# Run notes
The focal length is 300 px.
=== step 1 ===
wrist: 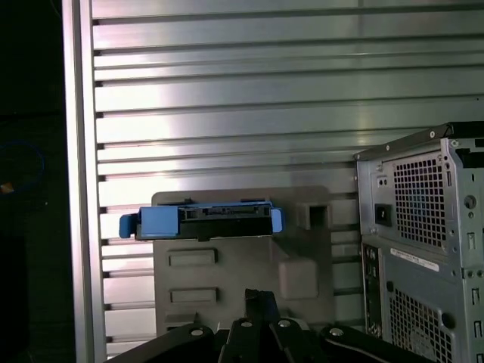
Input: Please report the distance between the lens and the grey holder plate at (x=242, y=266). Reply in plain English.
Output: About 0.363m from the camera.
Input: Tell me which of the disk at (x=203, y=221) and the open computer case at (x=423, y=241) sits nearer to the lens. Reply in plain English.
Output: The disk is nearer.
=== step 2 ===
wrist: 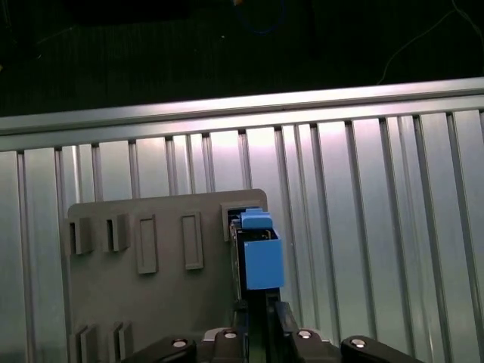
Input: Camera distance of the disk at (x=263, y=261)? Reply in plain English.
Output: About 0.158m from the camera.
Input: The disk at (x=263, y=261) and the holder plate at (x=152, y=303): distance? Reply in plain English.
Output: roughly 0.198m
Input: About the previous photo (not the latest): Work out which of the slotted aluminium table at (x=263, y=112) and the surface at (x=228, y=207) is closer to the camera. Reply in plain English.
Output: Closer: the surface at (x=228, y=207)
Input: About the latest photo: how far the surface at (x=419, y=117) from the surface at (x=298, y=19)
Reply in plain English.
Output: That's roughly 1.027m.
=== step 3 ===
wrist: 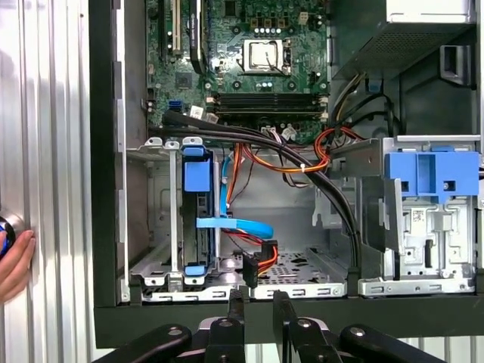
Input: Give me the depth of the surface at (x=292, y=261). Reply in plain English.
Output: It's roughly 0.369m from the lens.
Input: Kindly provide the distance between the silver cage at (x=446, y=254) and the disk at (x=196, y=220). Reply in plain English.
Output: I get 0.227m.
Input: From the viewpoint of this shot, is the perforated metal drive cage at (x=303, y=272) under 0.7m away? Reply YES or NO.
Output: YES
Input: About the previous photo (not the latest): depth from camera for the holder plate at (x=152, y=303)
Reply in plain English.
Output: 0.305m from the camera.
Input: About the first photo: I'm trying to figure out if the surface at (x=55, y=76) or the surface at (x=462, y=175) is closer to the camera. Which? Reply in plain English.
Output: The surface at (x=462, y=175) is nearer.
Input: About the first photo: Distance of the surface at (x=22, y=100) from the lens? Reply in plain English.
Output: Maybe 1.178m.
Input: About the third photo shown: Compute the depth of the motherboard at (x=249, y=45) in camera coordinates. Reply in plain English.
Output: It's roughly 0.397m from the lens.
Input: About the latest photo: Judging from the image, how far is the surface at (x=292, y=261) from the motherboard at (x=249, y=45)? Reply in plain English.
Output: I'd say 0.287m.
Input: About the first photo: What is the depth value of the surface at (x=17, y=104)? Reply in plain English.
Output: That's 1.177m.
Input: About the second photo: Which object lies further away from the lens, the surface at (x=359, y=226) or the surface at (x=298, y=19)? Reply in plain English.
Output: The surface at (x=298, y=19) is further away.
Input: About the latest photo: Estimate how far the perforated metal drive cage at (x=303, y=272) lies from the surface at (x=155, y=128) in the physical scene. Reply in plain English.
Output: My estimate is 0.243m.
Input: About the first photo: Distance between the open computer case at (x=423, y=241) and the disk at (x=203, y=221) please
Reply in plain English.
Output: Best guess: 0.198m.
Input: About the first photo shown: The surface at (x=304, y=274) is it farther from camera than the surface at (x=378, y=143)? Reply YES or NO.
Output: NO
